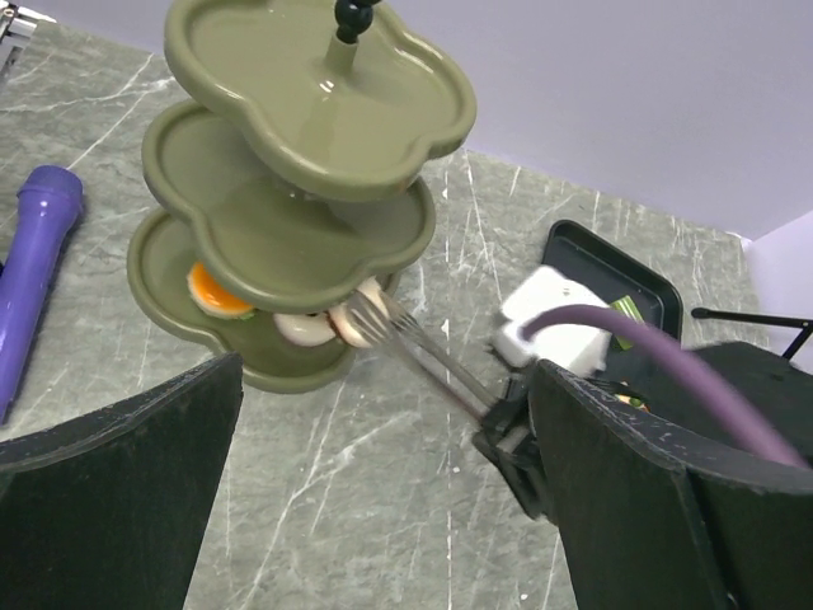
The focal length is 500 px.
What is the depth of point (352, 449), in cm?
49.8
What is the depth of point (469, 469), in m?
0.536
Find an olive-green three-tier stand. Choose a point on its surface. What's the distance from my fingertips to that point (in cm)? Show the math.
Where the fingertips would meet: at (385, 367), depth ≈ 14.9 cm
Olive-green three-tier stand: at (286, 88), depth ≈ 30.8 cm
Ahead = object depth − fingertip depth = 30.8 − 14.9 = 15.9 cm
Right of the fingertips ≈ -6.8 cm
Down from the fingertips ≈ -15.5 cm
Distance = √(ahead² + right² + down²) = √(15.9² + (-6.8)² + (-15.5)²) = 23.2 cm
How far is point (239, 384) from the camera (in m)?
0.150
